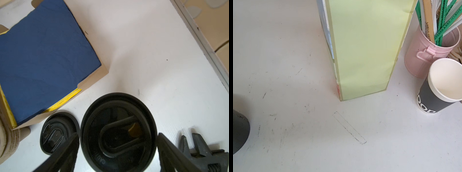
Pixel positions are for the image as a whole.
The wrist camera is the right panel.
What is the depth value of the yellow-green paper bag located at <368, 26> (cm)? -> About 21.0 cm
Assess if the spot at <370, 33> is at a larger distance from the camera than the spot at <381, 91>. Answer yes or no. -> No
How far is the spot at <342, 100> from where the picture was taken (cm)? -> About 37.2 cm
Estimate the distance from the camera to the spot at <421, 66>. (Unit: cm) -> About 35.9 cm
How far is the yellow-green paper bag located at <368, 26> from the spot at <381, 91> (cm)? -> About 19.8 cm
What's the depth of the spot at <302, 99> in this frame (cm)? -> About 38.4 cm
